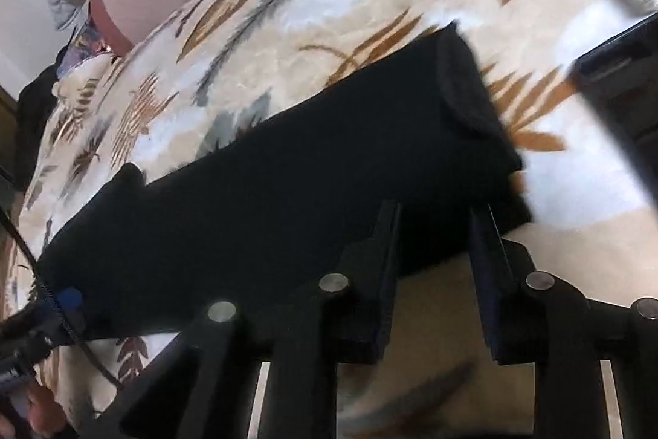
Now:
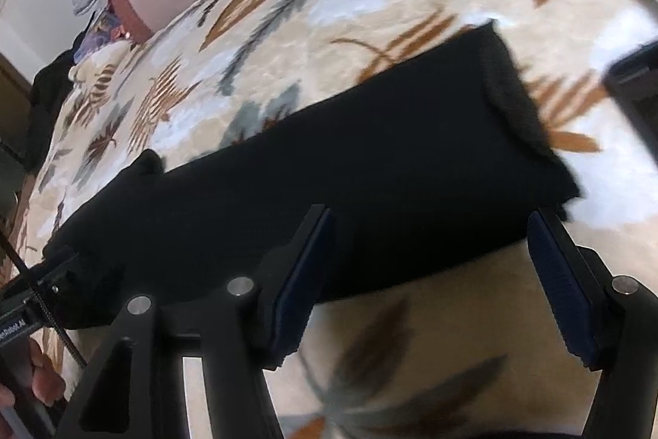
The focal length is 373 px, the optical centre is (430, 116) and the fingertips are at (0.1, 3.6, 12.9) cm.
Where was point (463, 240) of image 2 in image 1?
[426, 247]
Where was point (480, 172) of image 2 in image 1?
[440, 178]
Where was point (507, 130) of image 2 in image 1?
[459, 130]
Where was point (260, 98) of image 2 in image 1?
[233, 108]
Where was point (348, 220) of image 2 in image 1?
[315, 230]
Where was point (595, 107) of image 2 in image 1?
[561, 105]
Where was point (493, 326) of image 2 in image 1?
[463, 330]
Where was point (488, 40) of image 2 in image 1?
[446, 39]
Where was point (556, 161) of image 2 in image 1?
[516, 160]
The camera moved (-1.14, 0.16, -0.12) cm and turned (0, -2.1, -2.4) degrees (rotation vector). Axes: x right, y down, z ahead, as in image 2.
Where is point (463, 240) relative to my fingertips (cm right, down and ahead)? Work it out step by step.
Match in image 1: (426, 247)
Lens distortion: small
Without the rotation = (426, 247) rotated by (0, 2.1, 2.4) degrees = (434, 247)
Disparity in x = 434 - 463 = -29 px
Pixels from centre = 434 - 430 = 4 px
Depth = (focal length × move right - pixels from centre × move ahead) / disparity = (373 × (-1.14) - 4 × (-0.12)) / (-29) = (-425.22 - (-0.48)) / (-29) = -424.74 / (-29) = 14.6 cm
Right of the camera ≈ 1.4 cm
Down from the camera ≈ 5.1 cm
From the fingertips = (right, down, depth) - fingertips = (1.4, 5.1, 14.6) - (0.1, 3.6, 12.9) = (1.3, 1.5, 1.7) cm
If I closed now, would that point be between the fingertips? no
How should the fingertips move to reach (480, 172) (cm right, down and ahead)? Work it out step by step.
Match in image 1: (440, 178)
Lens distortion: small
Without the rotation = (440, 178) rotated by (0, 2.1, 2.4) degrees = (451, 179)
Disparity in x = 451 - 480 = -29 px
Pixels from centre = 451 - 430 = 21 px
Depth = (focal length × move right - pixels from centre × move ahead) / disparity = (373 × (-1.14) - 21 × (-0.12)) / (-29) = (-425.22 - (-2.52)) / (-29) = -422.7 / (-29) = 14.6 cm
Right of the camera = (x - centre x) × depth / focal length = (480 - 430) × 14.6 / 373 = 2.0 cm
Down from the camera = (y - centre y) × depth / focal length = (172 - 116) × 14.6 / 373 = 2.2 cm
From the fingertips = (right, down, depth) - fingertips = (2.0, 2.2, 14.6) - (0.1, 3.6, 12.9) = (1.9, -1.4, 1.7) cm
If I closed now, would that point be between the fingertips? no
